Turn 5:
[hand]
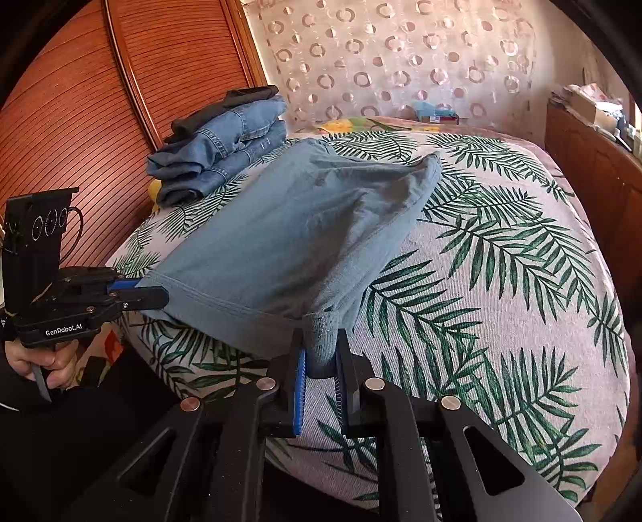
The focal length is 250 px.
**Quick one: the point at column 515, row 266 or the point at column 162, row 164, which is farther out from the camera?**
point at column 162, row 164

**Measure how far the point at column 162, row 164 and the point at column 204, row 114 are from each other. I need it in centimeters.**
11.7

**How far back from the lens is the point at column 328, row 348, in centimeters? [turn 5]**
10.4

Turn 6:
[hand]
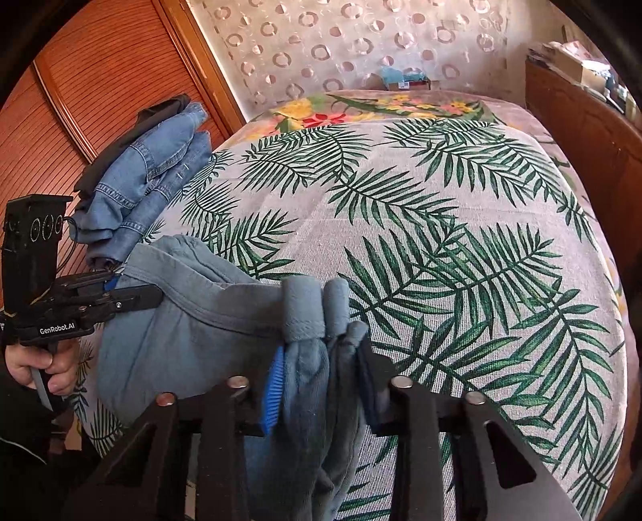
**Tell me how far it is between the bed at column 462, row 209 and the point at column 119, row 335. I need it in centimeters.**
29.4

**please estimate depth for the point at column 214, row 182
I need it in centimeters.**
31.1

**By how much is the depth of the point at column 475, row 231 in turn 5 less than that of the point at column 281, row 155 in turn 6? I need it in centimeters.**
10.8

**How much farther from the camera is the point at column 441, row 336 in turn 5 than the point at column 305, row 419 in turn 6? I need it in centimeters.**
4.3

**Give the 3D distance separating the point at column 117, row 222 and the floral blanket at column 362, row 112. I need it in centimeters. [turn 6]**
104.9

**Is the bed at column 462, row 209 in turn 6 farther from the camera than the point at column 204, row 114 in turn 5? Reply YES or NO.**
NO.

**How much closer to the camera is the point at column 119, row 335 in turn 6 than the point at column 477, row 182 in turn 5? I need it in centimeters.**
8.3

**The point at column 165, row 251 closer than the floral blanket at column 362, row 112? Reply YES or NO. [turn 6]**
YES.

